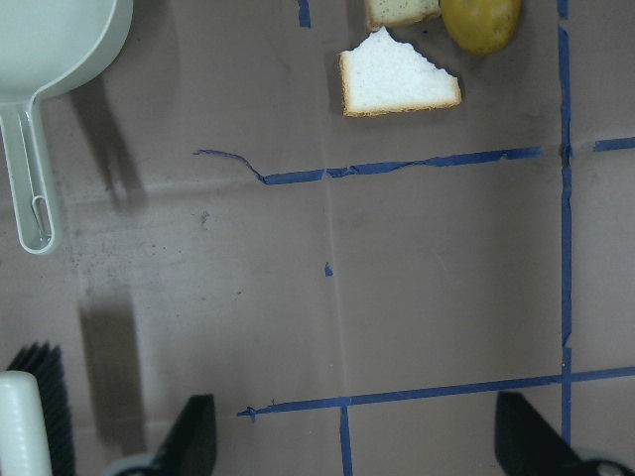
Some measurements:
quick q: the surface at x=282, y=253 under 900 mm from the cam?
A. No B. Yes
B
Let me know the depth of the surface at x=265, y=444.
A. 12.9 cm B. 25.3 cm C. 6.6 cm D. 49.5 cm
D
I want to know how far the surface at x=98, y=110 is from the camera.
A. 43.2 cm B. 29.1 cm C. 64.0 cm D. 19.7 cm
A
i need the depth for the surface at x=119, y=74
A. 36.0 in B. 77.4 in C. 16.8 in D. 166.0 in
C
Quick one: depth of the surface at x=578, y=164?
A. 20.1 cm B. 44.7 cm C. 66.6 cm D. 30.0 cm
B
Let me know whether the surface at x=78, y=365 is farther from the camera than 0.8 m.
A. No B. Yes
A
